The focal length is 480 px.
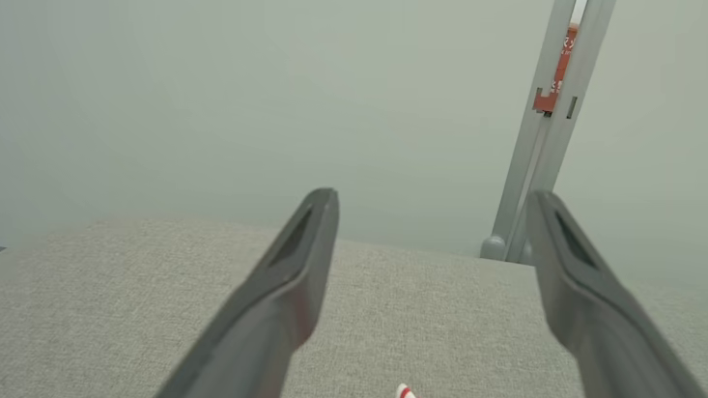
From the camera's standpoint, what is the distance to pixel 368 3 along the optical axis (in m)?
0.658

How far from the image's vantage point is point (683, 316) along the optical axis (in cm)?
42.5

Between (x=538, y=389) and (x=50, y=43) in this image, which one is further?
(x=50, y=43)

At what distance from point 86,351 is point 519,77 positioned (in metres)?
0.611

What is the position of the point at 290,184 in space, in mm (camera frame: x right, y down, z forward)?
(-101, -25, 793)

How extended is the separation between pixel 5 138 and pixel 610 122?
957 mm

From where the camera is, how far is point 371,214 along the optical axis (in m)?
0.803

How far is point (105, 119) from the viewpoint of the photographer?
778 mm

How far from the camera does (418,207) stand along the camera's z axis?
0.787m

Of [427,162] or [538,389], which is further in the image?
[427,162]

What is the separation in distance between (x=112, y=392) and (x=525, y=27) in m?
0.633

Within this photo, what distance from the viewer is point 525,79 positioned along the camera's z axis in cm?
67.6

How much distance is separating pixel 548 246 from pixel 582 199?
0.731 meters

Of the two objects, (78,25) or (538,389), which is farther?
(78,25)

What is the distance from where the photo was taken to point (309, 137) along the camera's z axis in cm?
75.4

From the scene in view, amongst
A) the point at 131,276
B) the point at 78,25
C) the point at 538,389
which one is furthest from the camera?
the point at 78,25

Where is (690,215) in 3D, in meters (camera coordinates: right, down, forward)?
(0.566, 0.030, 0.726)

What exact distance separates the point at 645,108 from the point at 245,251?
2.004 ft

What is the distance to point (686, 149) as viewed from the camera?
68.1 centimetres

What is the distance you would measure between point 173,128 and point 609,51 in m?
0.673

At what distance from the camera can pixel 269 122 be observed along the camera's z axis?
2.461ft

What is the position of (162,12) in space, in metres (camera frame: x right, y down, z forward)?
(-0.269, -0.267, 0.697)

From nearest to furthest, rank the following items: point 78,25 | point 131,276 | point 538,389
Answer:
point 538,389
point 131,276
point 78,25
